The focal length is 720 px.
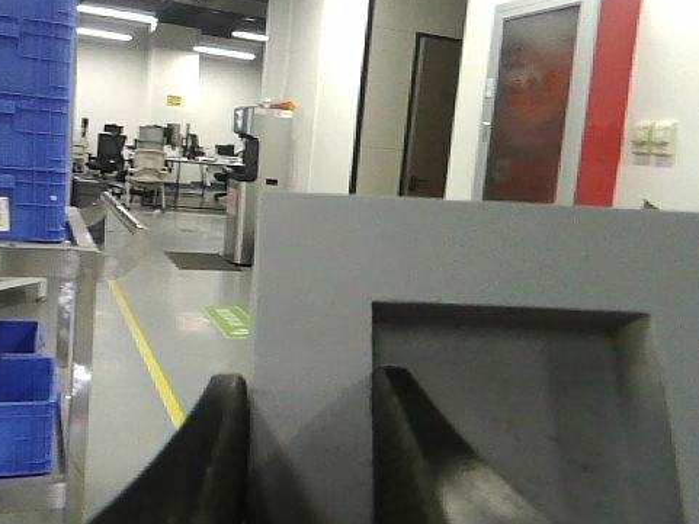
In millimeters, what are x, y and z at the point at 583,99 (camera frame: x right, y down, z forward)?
(891, -624, 2800)

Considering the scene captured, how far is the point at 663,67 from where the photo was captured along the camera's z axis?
8.898 feet

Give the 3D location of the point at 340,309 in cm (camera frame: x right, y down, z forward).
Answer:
(-0.2, 0.9, 12.8)

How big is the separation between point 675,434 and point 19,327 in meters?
2.055

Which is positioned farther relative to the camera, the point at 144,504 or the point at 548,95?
the point at 548,95

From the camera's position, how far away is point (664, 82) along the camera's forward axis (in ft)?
8.870

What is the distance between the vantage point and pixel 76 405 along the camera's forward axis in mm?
1407

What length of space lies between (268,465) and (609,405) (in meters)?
0.067

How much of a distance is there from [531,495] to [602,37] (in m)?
2.934

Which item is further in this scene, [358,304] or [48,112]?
[48,112]

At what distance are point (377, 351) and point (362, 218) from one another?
25 millimetres

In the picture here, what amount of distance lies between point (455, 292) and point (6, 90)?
5.035ft

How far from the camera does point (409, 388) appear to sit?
0.110 metres

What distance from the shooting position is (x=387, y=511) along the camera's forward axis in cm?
10.5

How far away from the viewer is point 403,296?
131 mm

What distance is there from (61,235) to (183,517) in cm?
155.5

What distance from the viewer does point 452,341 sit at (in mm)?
139

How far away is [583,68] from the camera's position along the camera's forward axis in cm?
280.7

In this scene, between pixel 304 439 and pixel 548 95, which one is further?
pixel 548 95

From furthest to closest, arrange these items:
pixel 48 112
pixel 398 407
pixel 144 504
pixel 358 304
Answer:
pixel 48 112, pixel 358 304, pixel 398 407, pixel 144 504

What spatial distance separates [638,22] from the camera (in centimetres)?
281.3

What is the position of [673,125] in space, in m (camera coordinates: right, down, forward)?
(1.163, -0.494, 2.666)

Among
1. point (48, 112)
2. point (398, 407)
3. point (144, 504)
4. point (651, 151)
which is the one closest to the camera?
point (144, 504)
